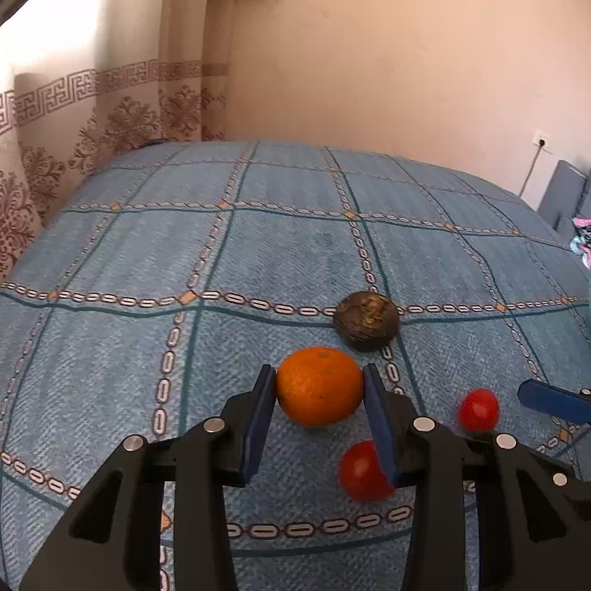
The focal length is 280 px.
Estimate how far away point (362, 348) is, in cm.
16.4
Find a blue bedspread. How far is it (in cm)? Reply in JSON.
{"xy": [140, 255], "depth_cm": 18.8}
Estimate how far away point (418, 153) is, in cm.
105.5
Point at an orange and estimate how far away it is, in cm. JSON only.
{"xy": [320, 385], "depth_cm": 10.6}
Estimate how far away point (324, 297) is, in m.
0.192
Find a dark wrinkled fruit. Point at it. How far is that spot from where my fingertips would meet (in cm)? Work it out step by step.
Where the fingertips would meet: at (318, 373), depth ≈ 13.1 cm
Dark wrinkled fruit: at (366, 320), depth ≈ 15.7 cm
Ahead = object depth − fingertip depth = 15.7 − 13.1 = 2.6 cm
Right of the fingertips ≈ 2.7 cm
Down from the fingertips ≈ -2.3 cm
Total distance = √(ahead² + right² + down²) = √(2.6² + 2.7² + (-2.3)²) = 4.4 cm
